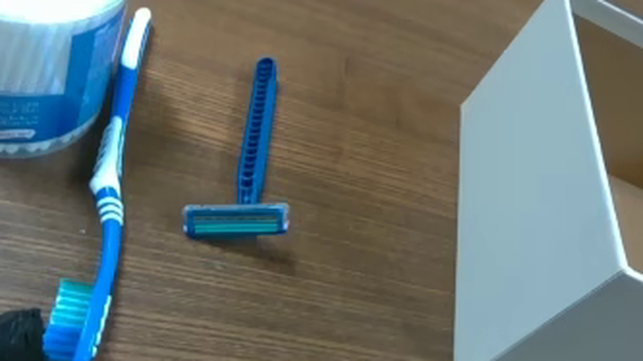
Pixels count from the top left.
How big is the sideways gap from the hand to the blue razor seen at (244, 219), and which way? Measure in cm.
4.4 left
In image terms, is the container seen at (4, 74) left of the end effector?
Yep.
In the left-right direction, how far is the blue toothbrush seen at (82, 305) from the fingers? Measure in cm.
9.4 left
